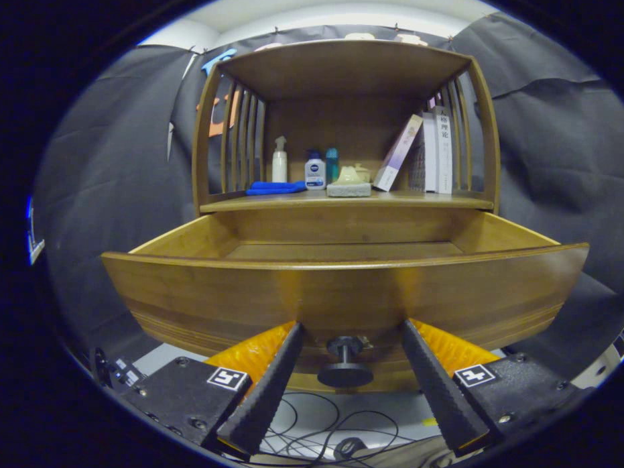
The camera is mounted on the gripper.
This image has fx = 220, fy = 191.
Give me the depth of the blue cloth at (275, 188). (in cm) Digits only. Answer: 53.5
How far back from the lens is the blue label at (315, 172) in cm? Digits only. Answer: 60.7
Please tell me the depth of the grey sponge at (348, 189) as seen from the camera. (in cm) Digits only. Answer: 32.9
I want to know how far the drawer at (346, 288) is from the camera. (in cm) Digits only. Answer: 12.3
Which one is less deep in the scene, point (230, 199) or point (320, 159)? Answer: point (230, 199)
